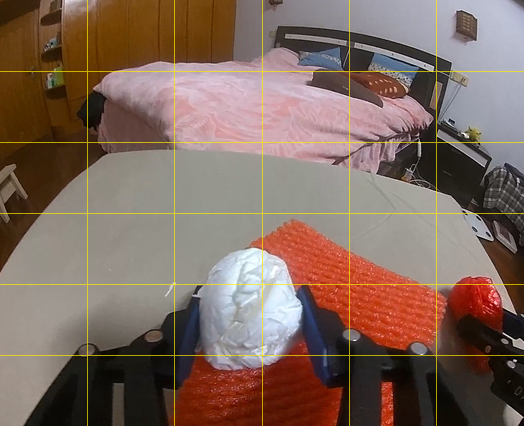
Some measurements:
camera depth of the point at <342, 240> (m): 0.195
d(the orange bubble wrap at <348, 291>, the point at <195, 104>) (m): 0.436
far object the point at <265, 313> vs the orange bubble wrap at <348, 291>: orange bubble wrap at <348, 291>
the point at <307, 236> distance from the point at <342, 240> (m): 0.050
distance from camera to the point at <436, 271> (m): 0.175
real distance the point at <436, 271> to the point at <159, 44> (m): 3.144
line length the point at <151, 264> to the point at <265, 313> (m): 0.109
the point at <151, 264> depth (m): 0.158
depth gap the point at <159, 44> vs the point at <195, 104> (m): 1.668
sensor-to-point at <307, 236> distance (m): 0.164
